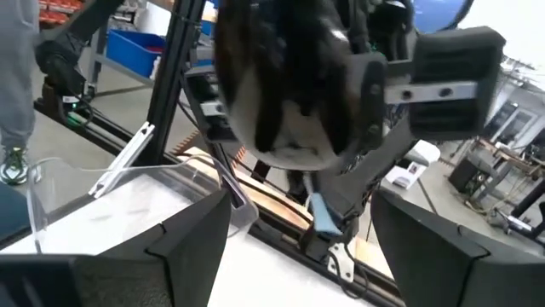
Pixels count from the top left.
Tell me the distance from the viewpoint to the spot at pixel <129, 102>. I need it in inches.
93.0 in.
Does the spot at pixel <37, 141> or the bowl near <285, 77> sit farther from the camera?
The spot at pixel <37, 141>.
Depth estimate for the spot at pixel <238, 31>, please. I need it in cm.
7.4 cm.
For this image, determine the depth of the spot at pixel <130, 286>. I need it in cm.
4.6 cm.
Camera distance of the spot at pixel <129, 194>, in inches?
18.8 in.
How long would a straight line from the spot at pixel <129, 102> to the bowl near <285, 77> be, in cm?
264.9 cm.
